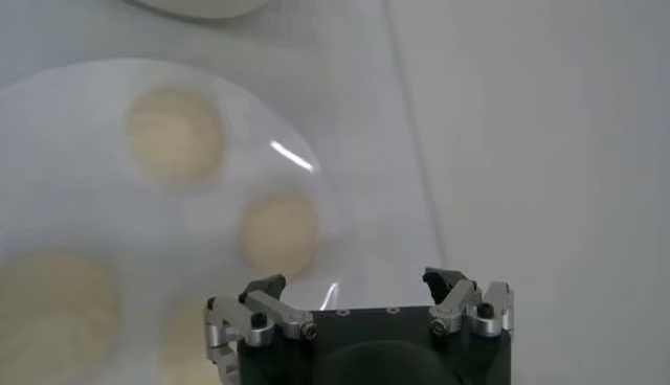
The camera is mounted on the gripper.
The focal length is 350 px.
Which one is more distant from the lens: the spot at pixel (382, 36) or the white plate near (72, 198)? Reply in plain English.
Ranking the spot at pixel (382, 36) and the white plate near (72, 198) by depth, the farther comes out as the spot at pixel (382, 36).
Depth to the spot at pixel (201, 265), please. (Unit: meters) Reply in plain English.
The distance between the lens and the spot at pixel (201, 265) is 0.306 m.
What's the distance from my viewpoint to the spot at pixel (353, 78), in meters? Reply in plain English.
The range from the camera to the spot at pixel (353, 78) is 0.494 m.
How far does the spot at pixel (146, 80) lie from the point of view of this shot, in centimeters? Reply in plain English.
Seen from the camera, the spot at pixel (146, 80) lies at a depth of 29.8 cm.
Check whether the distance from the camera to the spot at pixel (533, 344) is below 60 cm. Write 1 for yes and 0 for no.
1
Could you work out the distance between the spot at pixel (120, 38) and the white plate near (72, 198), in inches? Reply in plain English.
The direct distance between the spot at pixel (120, 38) and the white plate near (72, 198) works out to 6.2 in.
